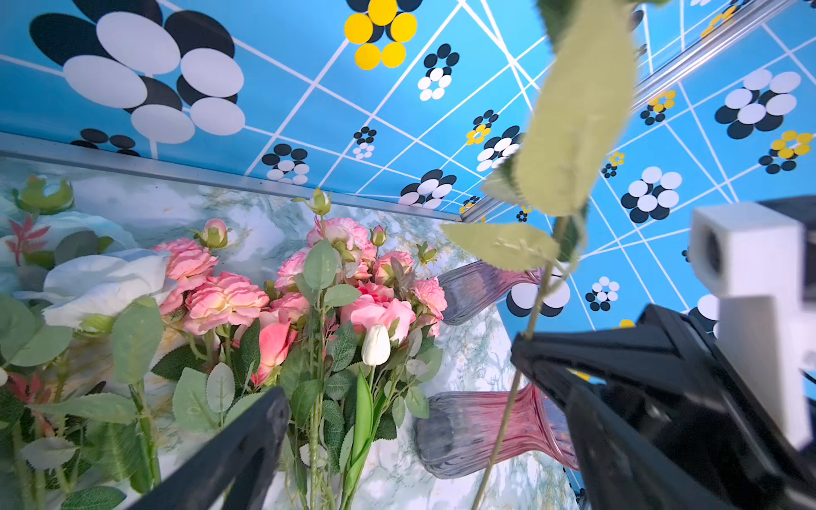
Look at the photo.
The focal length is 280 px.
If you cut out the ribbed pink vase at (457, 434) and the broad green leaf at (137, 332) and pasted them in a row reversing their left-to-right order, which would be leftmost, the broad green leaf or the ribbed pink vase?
the ribbed pink vase

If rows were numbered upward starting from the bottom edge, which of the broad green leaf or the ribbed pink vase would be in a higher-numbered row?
the broad green leaf

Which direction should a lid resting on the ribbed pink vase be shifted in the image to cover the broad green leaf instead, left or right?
left

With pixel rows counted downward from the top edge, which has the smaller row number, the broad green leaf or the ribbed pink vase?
the broad green leaf

